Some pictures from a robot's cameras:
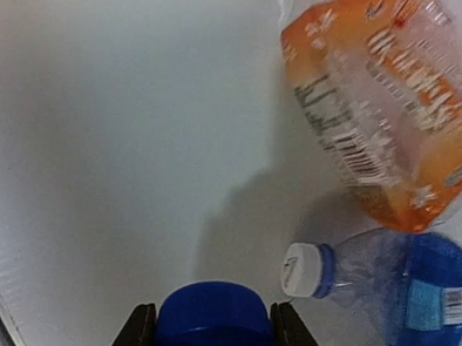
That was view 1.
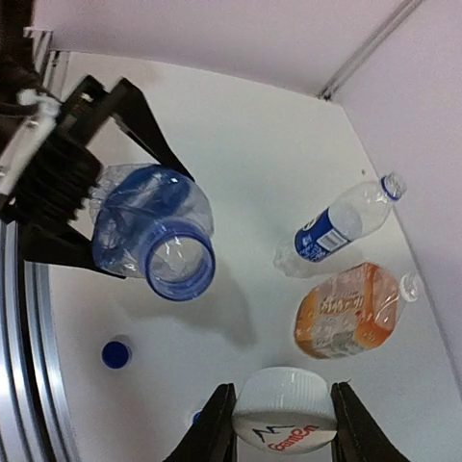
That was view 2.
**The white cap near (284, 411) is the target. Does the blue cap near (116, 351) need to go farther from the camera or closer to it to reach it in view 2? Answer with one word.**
closer

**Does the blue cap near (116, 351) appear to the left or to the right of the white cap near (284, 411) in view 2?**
left

